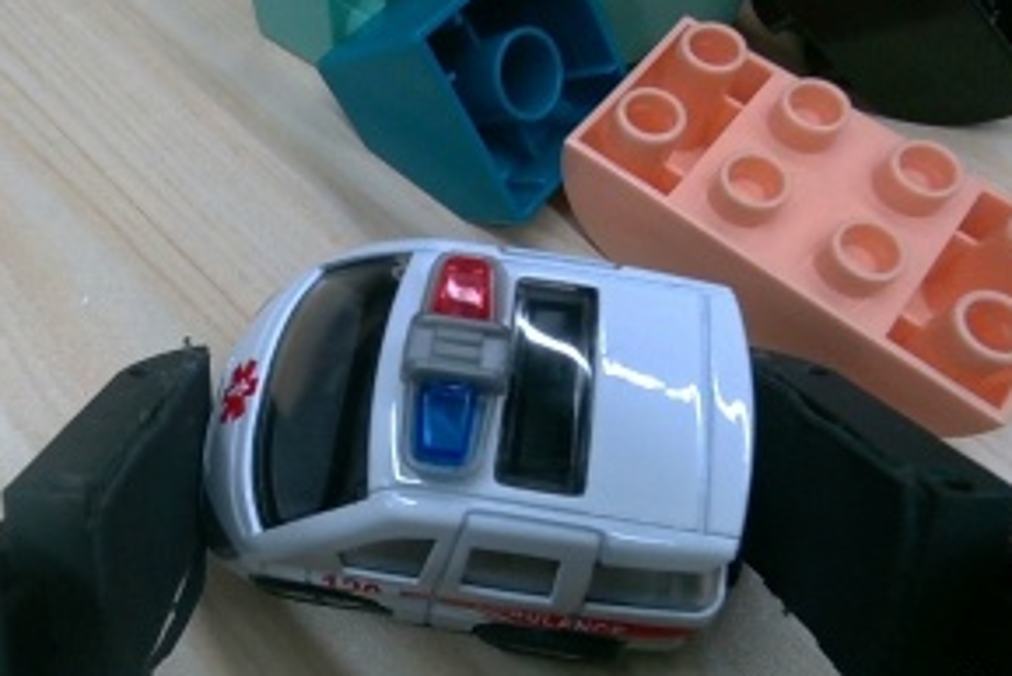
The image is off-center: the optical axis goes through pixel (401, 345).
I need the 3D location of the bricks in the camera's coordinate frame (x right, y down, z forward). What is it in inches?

(2.3, -0.7, 4.0)

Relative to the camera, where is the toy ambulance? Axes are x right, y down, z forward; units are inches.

(0.3, 0.3, 2.9)

